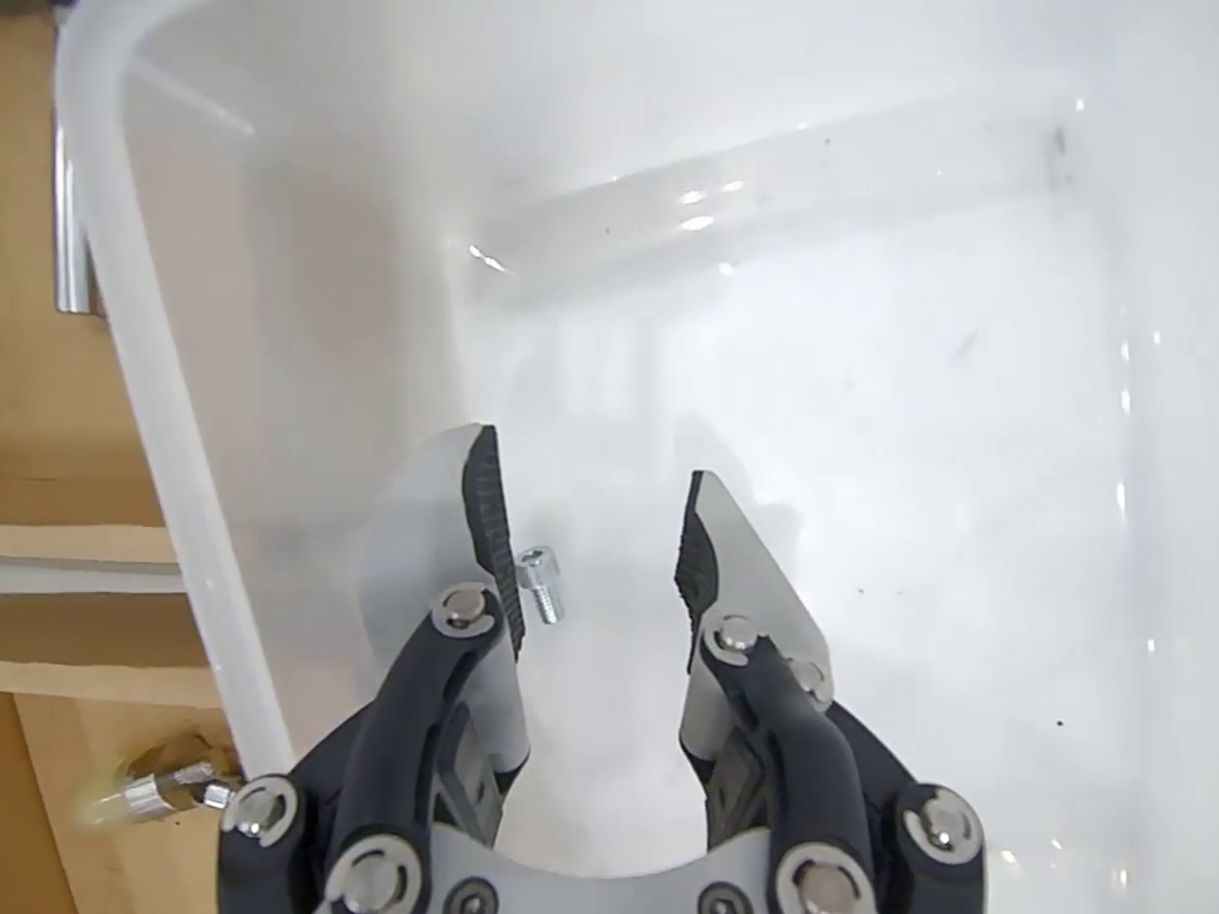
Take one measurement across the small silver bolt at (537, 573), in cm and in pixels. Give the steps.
True size ≈ 2.3 cm
Endpoints: (535, 546), (541, 621)
Apparent size = sqrt((541 - 535)^2 + (621 - 546)^2) = 75 px
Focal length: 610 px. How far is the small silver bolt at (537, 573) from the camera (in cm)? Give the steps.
Distance = focal length * true size / apparent size = 610 * 2.3 / 75 = 18.7 cm
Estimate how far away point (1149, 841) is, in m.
0.159
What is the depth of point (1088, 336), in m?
0.145
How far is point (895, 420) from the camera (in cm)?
15.7
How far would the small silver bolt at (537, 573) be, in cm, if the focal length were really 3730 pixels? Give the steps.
Distance = focal length * true size / apparent size = 3730 * 2.3 / 75 = 114.4 cm
